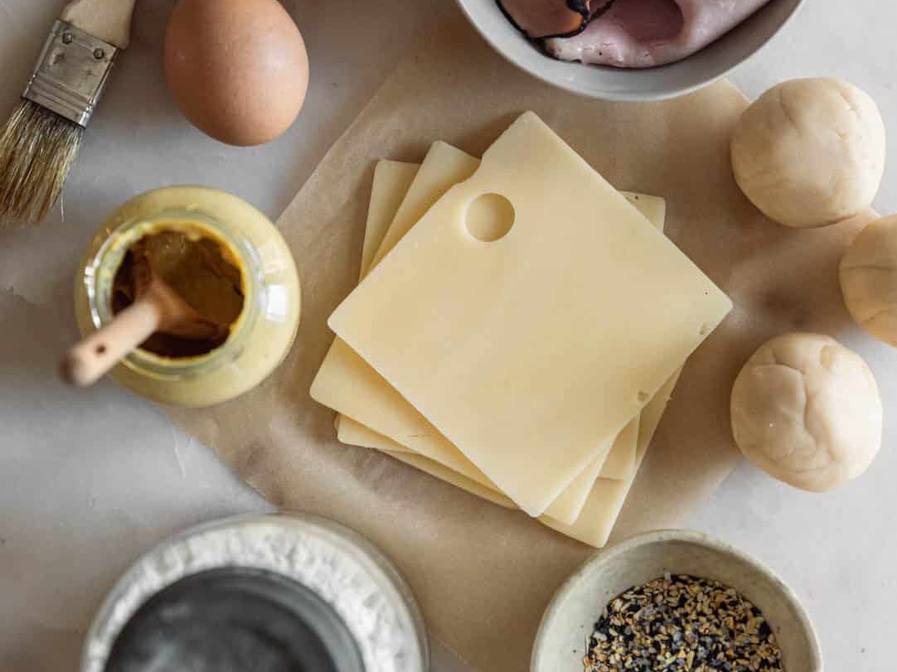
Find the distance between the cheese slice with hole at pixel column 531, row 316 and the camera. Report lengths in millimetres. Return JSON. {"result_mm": 578}
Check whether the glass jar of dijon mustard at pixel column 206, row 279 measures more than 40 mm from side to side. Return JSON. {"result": true}
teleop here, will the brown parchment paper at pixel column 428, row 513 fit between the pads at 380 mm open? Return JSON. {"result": true}
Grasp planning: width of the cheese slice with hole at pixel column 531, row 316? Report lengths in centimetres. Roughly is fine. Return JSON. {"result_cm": 10}
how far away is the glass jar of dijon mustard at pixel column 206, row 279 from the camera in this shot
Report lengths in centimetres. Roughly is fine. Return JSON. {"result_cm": 55}
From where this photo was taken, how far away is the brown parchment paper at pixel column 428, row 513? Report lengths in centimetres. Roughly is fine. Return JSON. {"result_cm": 58}
